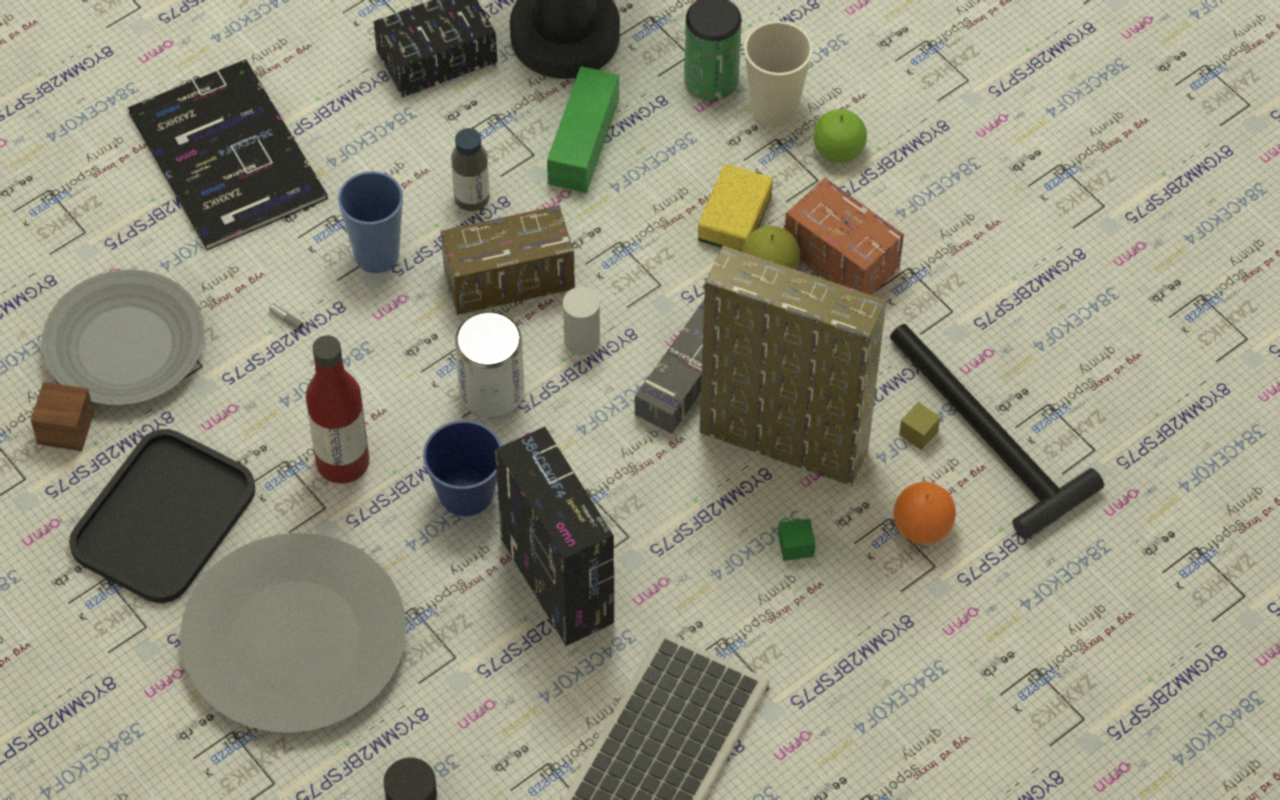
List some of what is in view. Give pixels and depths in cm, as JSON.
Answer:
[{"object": "cup", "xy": [462, 466], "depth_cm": 360.1}, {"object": "block", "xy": [583, 129], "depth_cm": 380.1}]

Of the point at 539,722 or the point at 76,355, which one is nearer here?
the point at 539,722

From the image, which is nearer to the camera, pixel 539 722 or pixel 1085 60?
pixel 539 722

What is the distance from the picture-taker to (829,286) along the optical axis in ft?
11.094

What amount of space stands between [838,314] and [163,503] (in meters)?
0.790

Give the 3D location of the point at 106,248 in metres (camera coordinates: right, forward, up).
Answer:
(-0.619, 3.768, 0.176)

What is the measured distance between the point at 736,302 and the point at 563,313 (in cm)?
31.8

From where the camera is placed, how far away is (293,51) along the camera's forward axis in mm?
3924

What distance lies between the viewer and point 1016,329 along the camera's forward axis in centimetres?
371.3

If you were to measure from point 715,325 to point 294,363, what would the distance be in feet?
1.743

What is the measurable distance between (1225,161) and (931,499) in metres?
0.630

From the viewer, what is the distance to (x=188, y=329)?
3.692 m

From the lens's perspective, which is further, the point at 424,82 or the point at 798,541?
the point at 424,82

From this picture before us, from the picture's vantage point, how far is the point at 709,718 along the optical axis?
3429 millimetres

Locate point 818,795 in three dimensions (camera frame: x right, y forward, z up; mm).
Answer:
(187, 3400, -414)

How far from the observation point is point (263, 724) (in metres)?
3.421

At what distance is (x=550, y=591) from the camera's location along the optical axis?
135.71 inches

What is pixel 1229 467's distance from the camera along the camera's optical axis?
3.616 m
